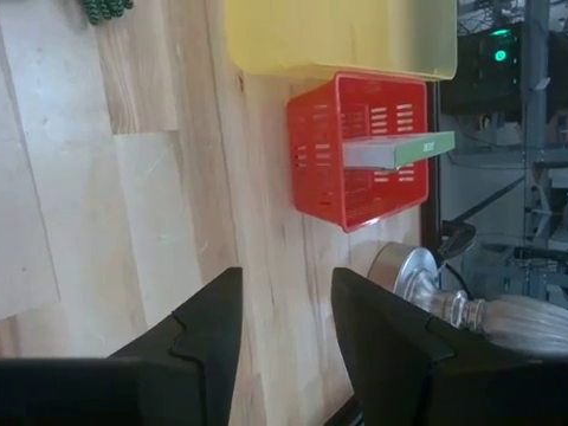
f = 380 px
[request] Is the green-striped packet at (x=400, y=150) or is the spot at pixel (x=436, y=46) the farther one from the camera?
[reply] the spot at pixel (x=436, y=46)
[request] I need to know: is the spot at pixel (x=268, y=47) over 50 cm from the camera?
[reply] no
[request] Can you tell if the spot at pixel (x=485, y=94) is more than 200 cm away from the camera?
[reply] yes
[request] Distance of the green-striped packet at (x=400, y=150) relative to the spot at pixel (x=485, y=94)?
[reply] 273.0 cm
[request] Can you tell how far the spot at pixel (x=178, y=163) is from the camera?
[reply] 23.7 cm
[request] When you look at this photo, can you tell me which of the two, the spot at pixel (x=497, y=198) or the spot at pixel (x=30, y=19), is positioned farther away from the camera that took it?
[reply] the spot at pixel (x=497, y=198)
[request] The spot at pixel (x=184, y=136) is less than 15 cm from camera, true?
[reply] no
[request] need distance the spot at pixel (x=497, y=198) to the spot at pixel (x=30, y=19)
[reply] 400.0 cm
